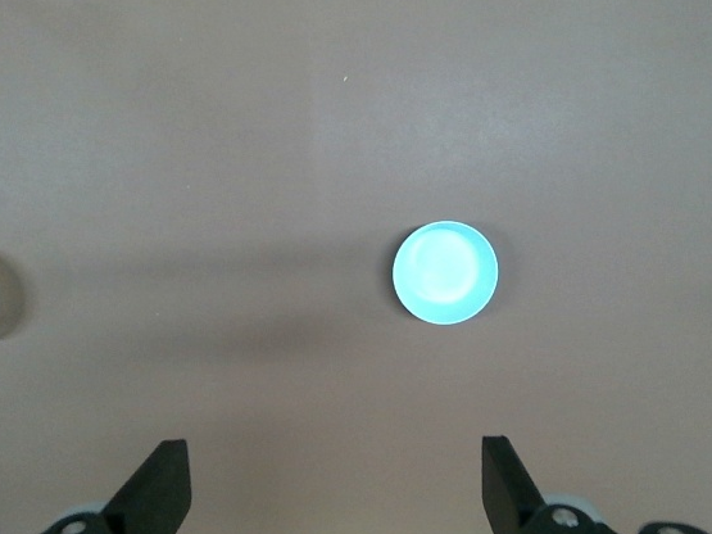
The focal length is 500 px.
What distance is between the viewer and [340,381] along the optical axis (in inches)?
25.29

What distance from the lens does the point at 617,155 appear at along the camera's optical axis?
22.77 inches

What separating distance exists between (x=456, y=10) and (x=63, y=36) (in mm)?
461

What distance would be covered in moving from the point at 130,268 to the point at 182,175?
0.451 ft

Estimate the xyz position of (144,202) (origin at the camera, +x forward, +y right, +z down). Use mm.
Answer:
(615, -260, -80)

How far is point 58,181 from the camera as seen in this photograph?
616mm

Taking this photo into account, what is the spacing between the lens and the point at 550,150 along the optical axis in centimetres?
58.1

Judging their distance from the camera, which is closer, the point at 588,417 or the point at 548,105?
the point at 548,105

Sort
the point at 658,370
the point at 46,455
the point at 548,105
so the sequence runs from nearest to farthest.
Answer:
1. the point at 548,105
2. the point at 658,370
3. the point at 46,455

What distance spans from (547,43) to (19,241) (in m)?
0.69

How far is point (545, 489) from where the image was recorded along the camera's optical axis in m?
0.65

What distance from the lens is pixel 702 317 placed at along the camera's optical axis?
605 millimetres

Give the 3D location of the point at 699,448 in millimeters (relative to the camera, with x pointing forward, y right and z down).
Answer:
(635, 452, 239)

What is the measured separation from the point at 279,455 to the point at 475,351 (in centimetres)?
29.3

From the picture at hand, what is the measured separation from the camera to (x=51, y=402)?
2.175 ft

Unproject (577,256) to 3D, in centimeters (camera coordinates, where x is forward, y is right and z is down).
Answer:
(60.1, 27.3, -1.3)

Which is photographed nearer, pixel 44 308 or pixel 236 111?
pixel 236 111

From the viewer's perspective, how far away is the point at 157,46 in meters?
0.58

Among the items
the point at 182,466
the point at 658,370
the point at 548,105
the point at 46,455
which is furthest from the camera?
the point at 46,455

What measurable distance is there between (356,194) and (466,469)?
0.39 metres

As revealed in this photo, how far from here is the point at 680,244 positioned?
0.59 metres

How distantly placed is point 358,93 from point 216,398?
16.74 inches
